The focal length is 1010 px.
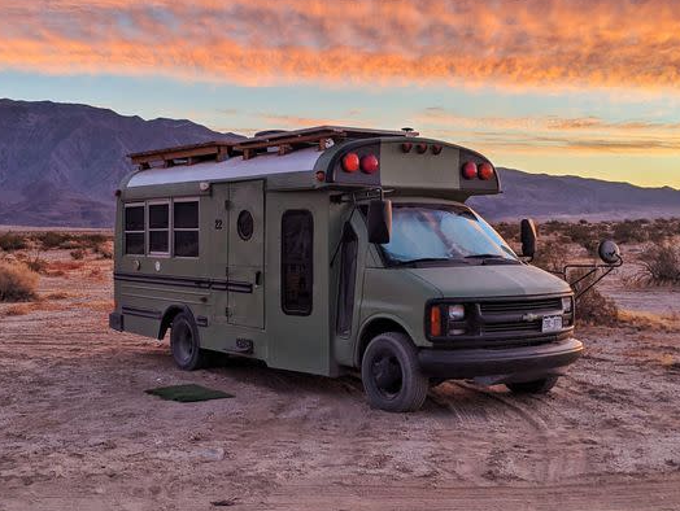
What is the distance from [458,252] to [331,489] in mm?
3716

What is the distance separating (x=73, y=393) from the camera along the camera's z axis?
37.5ft

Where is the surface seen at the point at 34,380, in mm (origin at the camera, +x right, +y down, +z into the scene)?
(-3752, 1537, 12331)

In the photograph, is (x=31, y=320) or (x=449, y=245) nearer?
(x=449, y=245)

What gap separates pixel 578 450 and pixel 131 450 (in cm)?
377

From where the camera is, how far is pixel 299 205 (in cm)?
1086

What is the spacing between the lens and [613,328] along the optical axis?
56.5 feet

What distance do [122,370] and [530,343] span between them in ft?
19.3

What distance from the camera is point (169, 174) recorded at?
13.5m

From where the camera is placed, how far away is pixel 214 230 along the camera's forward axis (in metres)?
12.2

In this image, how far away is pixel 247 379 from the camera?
40.6 feet

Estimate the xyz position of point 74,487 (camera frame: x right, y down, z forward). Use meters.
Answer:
(-1.95, 1.70, 7.36)

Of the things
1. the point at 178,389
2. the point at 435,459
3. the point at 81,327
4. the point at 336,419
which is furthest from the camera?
the point at 81,327

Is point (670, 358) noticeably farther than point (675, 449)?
Yes

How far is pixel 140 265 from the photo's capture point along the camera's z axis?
14.0 meters

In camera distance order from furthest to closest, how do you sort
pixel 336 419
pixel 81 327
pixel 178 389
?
pixel 81 327 > pixel 178 389 > pixel 336 419

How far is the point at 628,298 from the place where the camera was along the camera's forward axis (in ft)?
75.0

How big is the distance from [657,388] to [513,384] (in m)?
1.65

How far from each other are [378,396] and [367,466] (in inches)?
81.4

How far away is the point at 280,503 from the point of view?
6959 mm

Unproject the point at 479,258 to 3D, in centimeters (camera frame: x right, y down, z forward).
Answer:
(143, 3, 1036)

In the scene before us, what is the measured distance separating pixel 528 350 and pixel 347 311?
1889 mm

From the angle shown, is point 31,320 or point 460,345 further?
point 31,320
